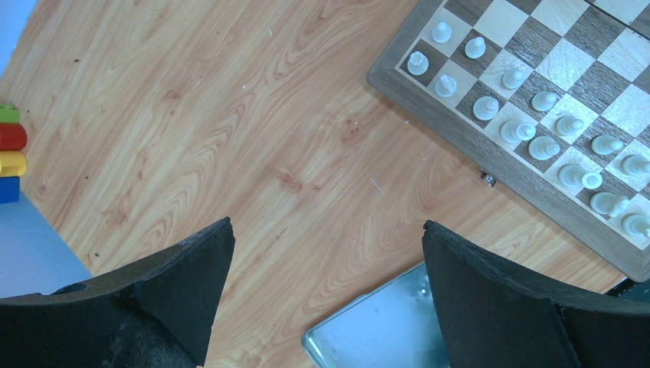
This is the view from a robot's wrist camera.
left/right distance from the fingertips to the board at (581,54)
(Unit: cm)
Right 19.7cm

Test item: indicate whether the white pawn at (605,145) is located left or right of the gripper.
Right

Estimate how far from the lens the white pawn at (605,145) is. (Unit: cm)
25.1cm

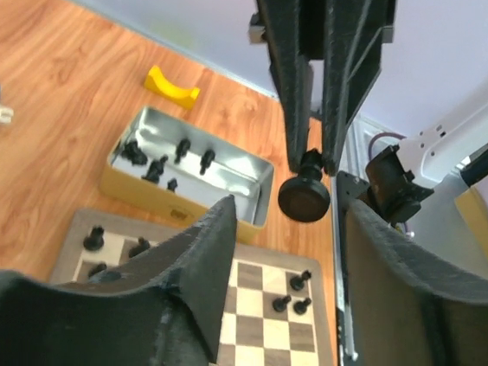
left/right distance from the fingertips to the board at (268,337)
(Unit: cm)
Left 2.6cm

Estimate how far from the lens the board is. (Unit: cm)
38.6cm

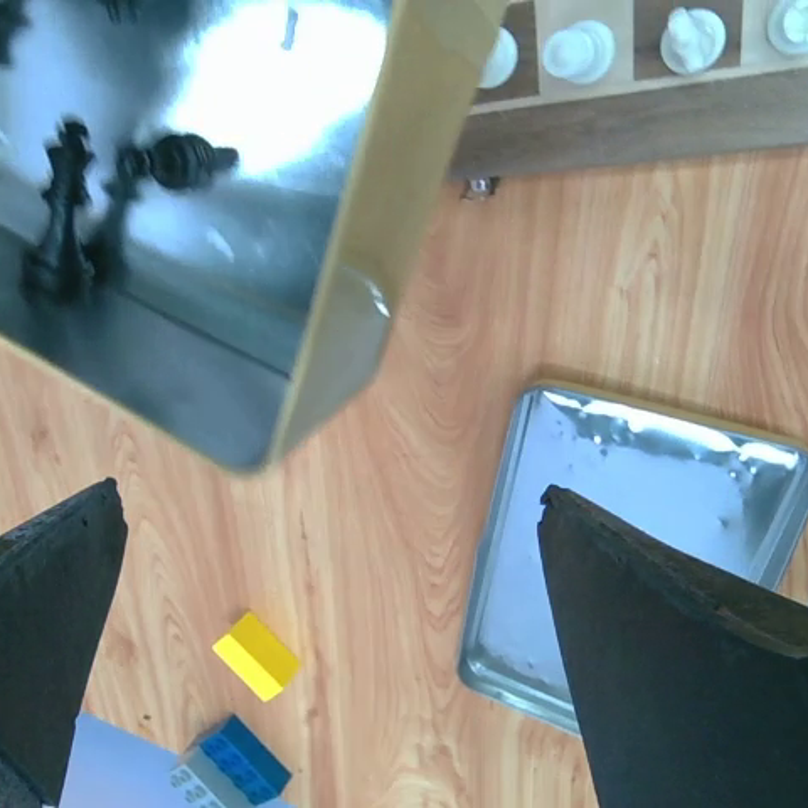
left/right distance from the fingertips to the yellow block at (248,648)
(Unit: cm)
Left 5.6cm

Estimate how far from the lens the yellow block at (248,648) is. (Unit: cm)
46.5cm

